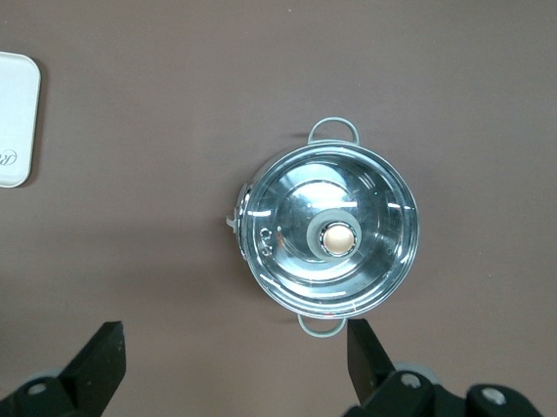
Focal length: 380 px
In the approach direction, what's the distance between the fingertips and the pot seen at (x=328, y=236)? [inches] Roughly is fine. 12 inches
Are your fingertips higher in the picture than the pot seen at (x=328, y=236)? No
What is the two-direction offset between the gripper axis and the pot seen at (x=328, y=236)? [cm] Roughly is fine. Right by 10 centimetres, down by 3 centimetres
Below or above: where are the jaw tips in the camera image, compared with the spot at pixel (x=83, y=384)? Above
